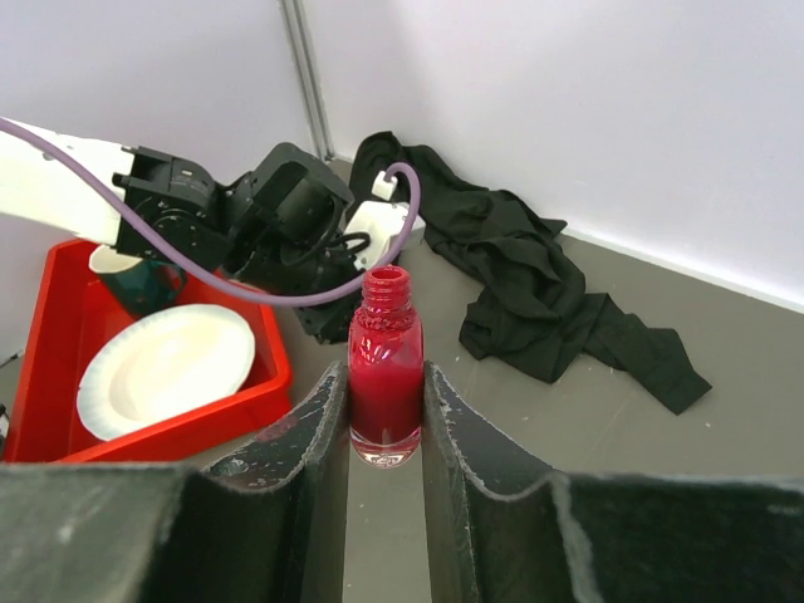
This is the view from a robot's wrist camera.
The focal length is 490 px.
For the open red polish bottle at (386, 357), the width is 1.9 centimeters.
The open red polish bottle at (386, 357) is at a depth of 12.2 centimeters.
